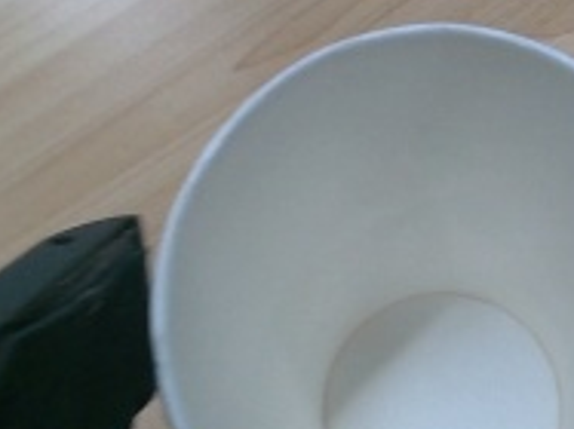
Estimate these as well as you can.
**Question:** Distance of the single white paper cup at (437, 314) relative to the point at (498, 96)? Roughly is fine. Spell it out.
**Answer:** sixty-six millimetres

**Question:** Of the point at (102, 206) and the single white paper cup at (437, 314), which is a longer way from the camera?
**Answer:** the point at (102, 206)

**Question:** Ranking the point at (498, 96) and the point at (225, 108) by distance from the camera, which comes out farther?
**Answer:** the point at (225, 108)

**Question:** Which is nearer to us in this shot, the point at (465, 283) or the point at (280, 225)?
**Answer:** the point at (280, 225)

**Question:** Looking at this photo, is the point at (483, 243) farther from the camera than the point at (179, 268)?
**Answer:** yes

